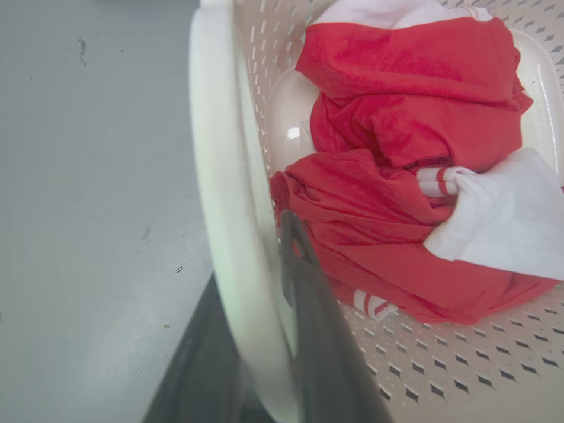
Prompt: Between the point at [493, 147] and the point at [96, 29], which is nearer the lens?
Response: The point at [493, 147].

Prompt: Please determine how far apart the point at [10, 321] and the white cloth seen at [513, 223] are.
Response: 61.0 cm.

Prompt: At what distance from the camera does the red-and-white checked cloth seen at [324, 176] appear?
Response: I'd need a view that shows the red-and-white checked cloth, and this one doesn't.

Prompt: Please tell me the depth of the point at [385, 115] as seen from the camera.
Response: 18.8 cm.

